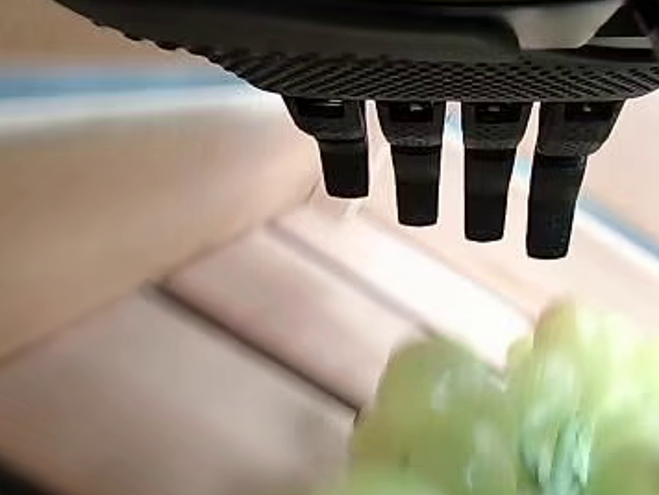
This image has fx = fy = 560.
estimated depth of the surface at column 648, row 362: 5.2 inches.
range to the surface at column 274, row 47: 2.6 inches.
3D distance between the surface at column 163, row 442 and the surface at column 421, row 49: 4.8 inches.
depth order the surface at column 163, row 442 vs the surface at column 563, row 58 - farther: The surface at column 163, row 442.
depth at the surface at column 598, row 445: 4.2 inches.
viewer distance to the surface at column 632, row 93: 2.9 inches.
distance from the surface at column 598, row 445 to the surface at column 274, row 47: 3.9 inches.
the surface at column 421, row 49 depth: 2.4 inches.
